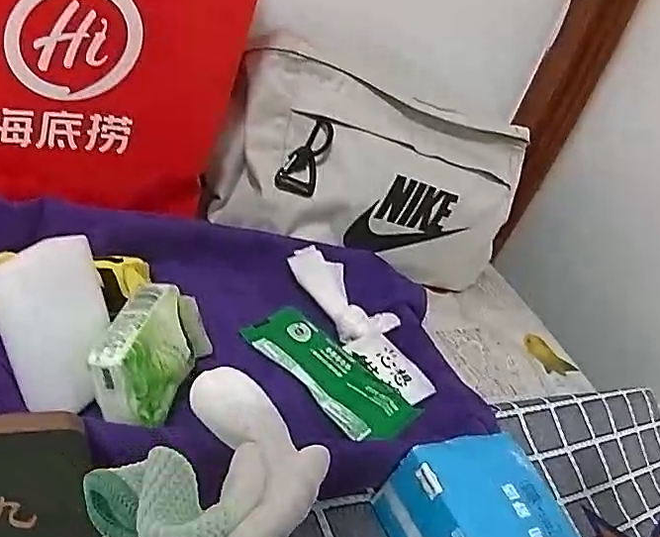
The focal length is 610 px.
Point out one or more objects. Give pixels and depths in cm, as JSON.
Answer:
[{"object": "purple fleece blanket", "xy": [197, 255], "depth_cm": 43.8}, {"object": "green sachet", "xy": [325, 373], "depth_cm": 40.1}, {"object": "white foam block", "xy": [44, 335], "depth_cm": 26.2}, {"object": "white knotted strip", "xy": [330, 289], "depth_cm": 45.7}, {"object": "green snack packet", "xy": [142, 354], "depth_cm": 28.0}, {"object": "beige Nike pouch", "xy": [376, 165], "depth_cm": 50.2}]

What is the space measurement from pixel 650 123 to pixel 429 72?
0.959 feet

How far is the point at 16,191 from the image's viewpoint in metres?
0.378

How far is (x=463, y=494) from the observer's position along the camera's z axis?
294 mm

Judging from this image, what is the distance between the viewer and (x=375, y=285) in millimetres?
489

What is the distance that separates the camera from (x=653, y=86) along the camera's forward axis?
2.230 feet

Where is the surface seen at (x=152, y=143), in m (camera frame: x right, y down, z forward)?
(-0.117, -0.090, 0.404)

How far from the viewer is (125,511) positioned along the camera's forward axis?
0.127 metres

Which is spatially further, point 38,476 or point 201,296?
point 201,296

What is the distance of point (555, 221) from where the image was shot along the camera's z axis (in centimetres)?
80.7

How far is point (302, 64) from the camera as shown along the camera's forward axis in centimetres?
46.7

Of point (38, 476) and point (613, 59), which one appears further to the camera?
point (613, 59)

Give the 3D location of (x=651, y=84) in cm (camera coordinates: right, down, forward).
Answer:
(42.0, -25.3, 68.3)

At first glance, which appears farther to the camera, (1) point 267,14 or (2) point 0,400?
(1) point 267,14

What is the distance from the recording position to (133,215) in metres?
0.413

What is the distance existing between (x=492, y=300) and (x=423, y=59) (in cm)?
27.6

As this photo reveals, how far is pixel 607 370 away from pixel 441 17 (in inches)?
18.47

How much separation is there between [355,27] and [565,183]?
370 millimetres
